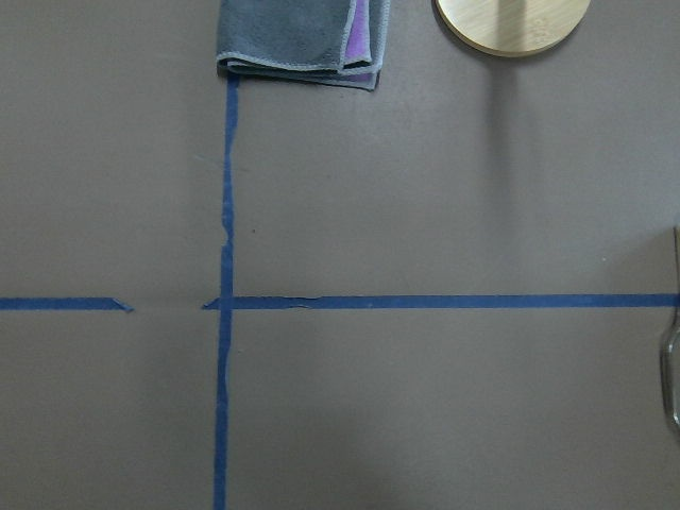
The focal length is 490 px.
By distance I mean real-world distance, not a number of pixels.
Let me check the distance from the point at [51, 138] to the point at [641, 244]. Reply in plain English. Around 48.3 cm.
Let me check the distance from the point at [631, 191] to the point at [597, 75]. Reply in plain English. Around 9.9 cm.
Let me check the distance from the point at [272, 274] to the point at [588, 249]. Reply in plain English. Around 25.0 cm.
